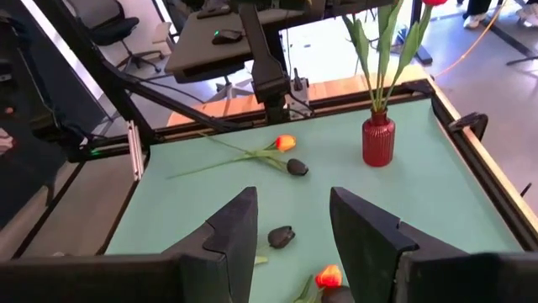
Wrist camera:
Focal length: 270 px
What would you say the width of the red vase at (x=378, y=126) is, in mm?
55 mm
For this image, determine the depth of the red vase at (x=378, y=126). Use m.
0.50 m
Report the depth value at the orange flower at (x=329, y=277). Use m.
0.40 m
